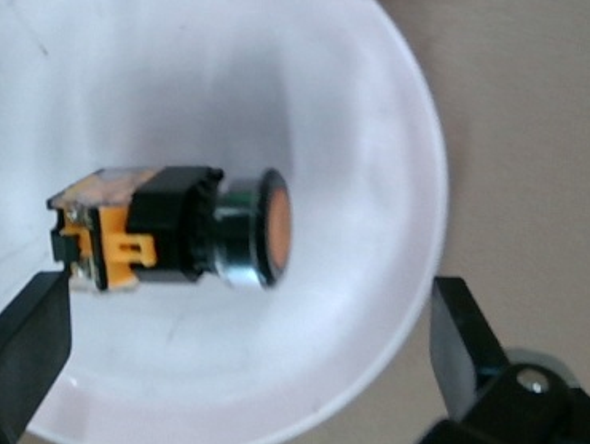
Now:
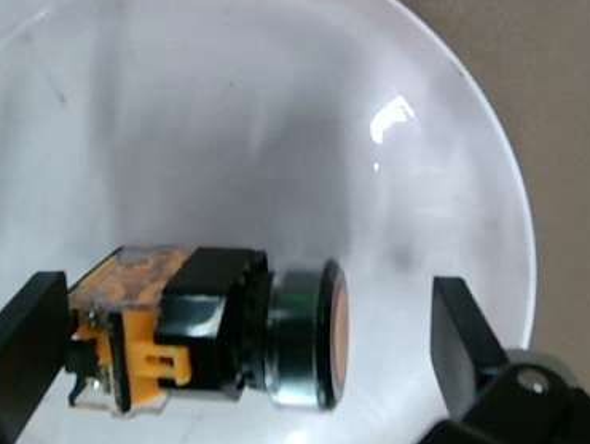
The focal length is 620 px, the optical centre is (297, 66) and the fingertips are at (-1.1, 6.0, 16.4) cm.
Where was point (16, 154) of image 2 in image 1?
[10, 99]
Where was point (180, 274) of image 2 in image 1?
[148, 184]
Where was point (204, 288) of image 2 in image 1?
[167, 193]
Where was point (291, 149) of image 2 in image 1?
[238, 80]
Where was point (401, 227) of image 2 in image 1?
[330, 140]
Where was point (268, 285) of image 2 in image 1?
[216, 187]
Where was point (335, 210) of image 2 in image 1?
[277, 129]
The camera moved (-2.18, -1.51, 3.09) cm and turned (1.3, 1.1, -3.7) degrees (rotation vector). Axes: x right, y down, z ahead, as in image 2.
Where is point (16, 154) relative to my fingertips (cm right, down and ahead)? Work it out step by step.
In image 1: (10, 99)
Lens distortion: small
With the camera's turn undone = (10, 99) rotated by (-1.3, -1.1, 3.7) degrees = (-7, 94)
Parallax in y = 94 - 154 = -60 px
Pixels from centre = 94 - 66 = 28 px
Depth = (focal length * move down - pixels from centre * move ahead) / parallax = (620 * (-1.51) - 28 * 3.09) / (-60) = (-936.2 - 86.52) / (-60) = -1022.72 / (-60) = 17.0 cm
Right of the camera = (x - centre x) * depth / focal length = (16 - 297) * 17.0 / 620 = -7.7 cm
Down from the camera = (y - centre y) * depth / focal length = (154 - 66) * 17.0 / 620 = 2.4 cm
From the fingertips = (right, down, depth) - fingertips = (-7.7, 2.4, 17.0) - (-1.1, 6.0, 16.4) = (-6.6, -3.6, 0.6) cm
Between the fingers? no
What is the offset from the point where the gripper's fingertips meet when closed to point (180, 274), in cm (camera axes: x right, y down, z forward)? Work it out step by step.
In image 1: (148, 184)
Lens distortion: small
With the camera's turn undone = (148, 184) rotated by (-1.3, -1.1, 3.7) degrees = (127, 189)
Parallax in y = 189 - 274 = -85 px
Pixels from centre = 189 - 66 = 123 px
Depth = (focal length * move down - pixels from centre * move ahead) / parallax = (620 * (-1.51) - 123 * 3.09) / (-85) = (-936.2 - 380.07) / (-85) = -1316.27 / (-85) = 15.5 cm
Right of the camera = (x - centre x) * depth / focal length = (180 - 297) * 15.5 / 620 = -2.9 cm
Down from the camera = (y - centre y) * depth / focal length = (274 - 66) * 15.5 / 620 = 5.2 cm
From the fingertips = (right, down, depth) - fingertips = (-2.9, 5.2, 15.5) - (-1.1, 6.0, 16.4) = (-1.8, -0.8, -0.9) cm
Between the fingers? yes
